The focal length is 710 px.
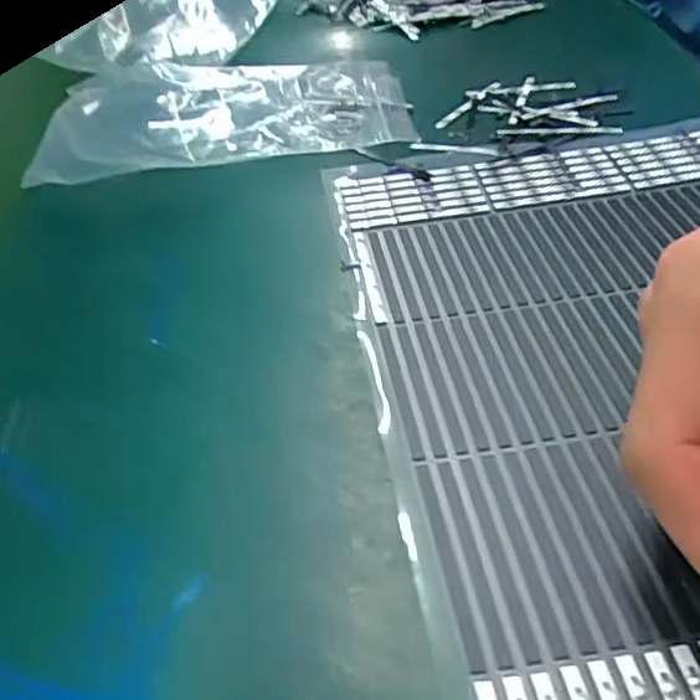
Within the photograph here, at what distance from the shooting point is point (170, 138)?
0.353 m

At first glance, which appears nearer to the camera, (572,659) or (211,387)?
(572,659)

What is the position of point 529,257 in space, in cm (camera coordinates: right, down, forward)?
(7.1, -3.6, 28.0)

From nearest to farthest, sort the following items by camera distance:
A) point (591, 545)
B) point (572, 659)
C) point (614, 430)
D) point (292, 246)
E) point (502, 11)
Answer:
point (572, 659), point (591, 545), point (614, 430), point (292, 246), point (502, 11)

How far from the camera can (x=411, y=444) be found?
0.696 feet

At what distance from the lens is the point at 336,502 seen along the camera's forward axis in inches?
7.98

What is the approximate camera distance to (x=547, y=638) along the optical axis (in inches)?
6.58

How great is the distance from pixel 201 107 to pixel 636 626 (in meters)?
0.318

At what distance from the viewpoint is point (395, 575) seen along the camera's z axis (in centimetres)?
18.1

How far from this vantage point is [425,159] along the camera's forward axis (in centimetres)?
34.0

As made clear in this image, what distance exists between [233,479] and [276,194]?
6.26 inches

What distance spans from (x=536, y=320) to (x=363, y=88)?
0.674ft

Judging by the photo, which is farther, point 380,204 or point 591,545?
point 380,204

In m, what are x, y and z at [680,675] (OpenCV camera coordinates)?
(0.074, 0.072, 0.158)

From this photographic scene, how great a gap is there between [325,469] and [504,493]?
5.2cm

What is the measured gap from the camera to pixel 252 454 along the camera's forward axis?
0.723 ft

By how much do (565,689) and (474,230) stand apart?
0.189 metres

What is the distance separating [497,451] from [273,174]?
7.44 inches

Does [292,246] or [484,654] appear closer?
[484,654]

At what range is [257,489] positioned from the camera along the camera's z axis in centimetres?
21.2

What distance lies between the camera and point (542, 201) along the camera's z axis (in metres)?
0.311

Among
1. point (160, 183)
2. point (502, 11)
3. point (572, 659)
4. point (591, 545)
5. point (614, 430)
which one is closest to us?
point (572, 659)

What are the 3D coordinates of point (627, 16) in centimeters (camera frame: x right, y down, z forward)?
(19.5, -23.4, 49.9)
